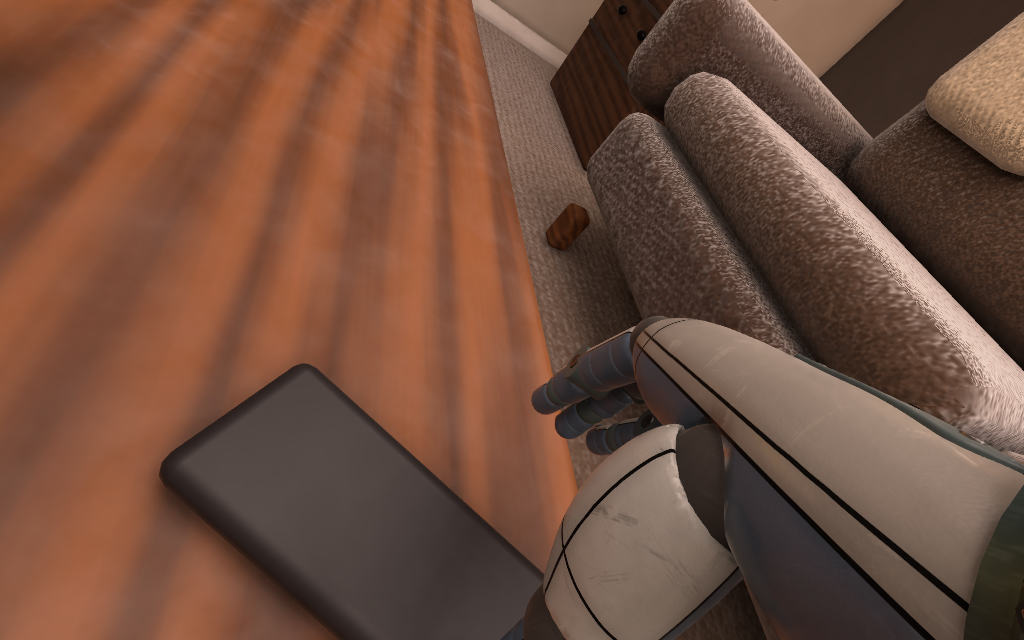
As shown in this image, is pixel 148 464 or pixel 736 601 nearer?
pixel 148 464

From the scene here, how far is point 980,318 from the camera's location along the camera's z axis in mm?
1076

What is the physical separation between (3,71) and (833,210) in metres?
0.995

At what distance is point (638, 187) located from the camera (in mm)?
1099

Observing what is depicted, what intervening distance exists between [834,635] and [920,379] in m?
0.758

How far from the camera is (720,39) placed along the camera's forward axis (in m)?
1.098

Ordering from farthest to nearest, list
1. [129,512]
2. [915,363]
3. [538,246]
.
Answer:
[538,246]
[915,363]
[129,512]

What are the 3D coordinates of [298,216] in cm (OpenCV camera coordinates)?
(-13.2, -6.4, 26.7)

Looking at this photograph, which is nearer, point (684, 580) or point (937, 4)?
point (684, 580)

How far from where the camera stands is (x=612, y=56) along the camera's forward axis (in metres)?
2.088

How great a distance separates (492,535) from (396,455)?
0.190 ft

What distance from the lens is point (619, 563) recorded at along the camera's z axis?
7.5 centimetres

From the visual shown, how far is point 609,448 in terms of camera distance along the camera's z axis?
0.193m

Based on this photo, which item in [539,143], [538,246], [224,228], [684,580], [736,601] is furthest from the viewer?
[539,143]

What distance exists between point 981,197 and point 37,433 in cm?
167.1

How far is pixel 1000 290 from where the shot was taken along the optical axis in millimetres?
1027

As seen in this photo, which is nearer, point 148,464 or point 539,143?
point 148,464

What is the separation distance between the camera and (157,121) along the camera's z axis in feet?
0.819

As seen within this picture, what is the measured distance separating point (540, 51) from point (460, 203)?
3.001m

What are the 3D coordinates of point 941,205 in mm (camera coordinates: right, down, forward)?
(1138, -303, 1147)

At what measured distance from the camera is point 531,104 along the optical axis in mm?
2242

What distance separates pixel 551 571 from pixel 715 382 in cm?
5.0

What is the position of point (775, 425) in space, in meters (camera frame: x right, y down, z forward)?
(0.040, 0.016, 0.066)
